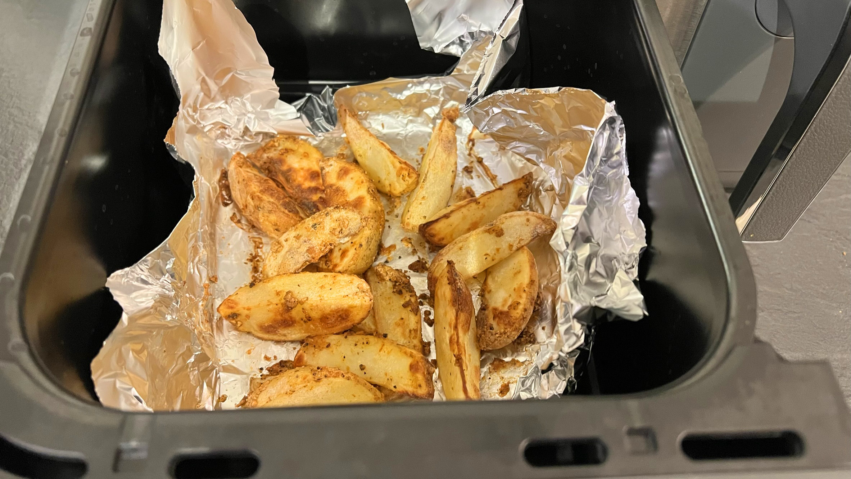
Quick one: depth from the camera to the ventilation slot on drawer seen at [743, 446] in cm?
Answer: 21.6 cm
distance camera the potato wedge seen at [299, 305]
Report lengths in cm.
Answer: 31.8 cm
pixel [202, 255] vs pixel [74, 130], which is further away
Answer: pixel [202, 255]
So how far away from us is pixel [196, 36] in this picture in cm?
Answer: 37.6 cm
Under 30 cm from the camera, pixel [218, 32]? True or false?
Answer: false
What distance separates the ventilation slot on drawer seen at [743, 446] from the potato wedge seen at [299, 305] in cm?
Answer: 19.7 cm
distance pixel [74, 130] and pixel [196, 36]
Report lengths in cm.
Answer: 11.6 cm
